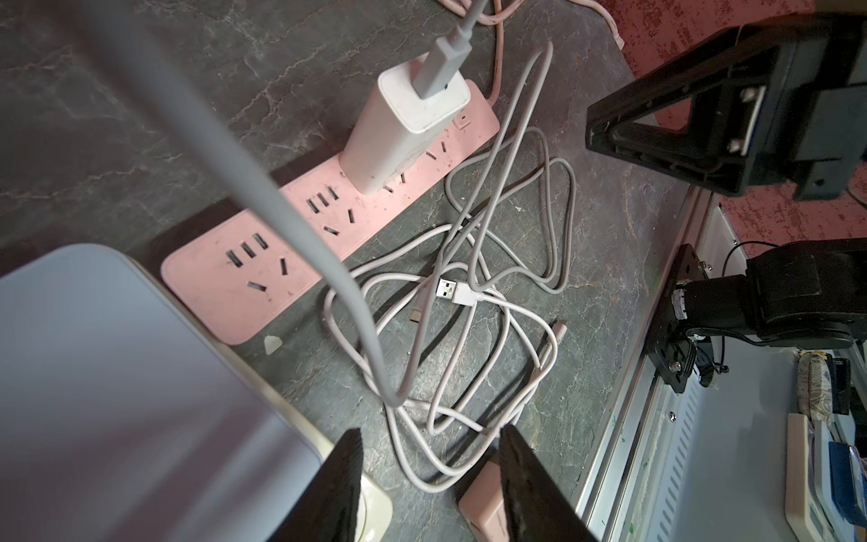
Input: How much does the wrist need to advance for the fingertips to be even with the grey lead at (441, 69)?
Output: 0.073 metres
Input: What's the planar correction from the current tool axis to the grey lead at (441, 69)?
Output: 0.004 metres to the right, 0.099 metres up
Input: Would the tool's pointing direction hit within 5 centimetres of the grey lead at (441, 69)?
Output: no
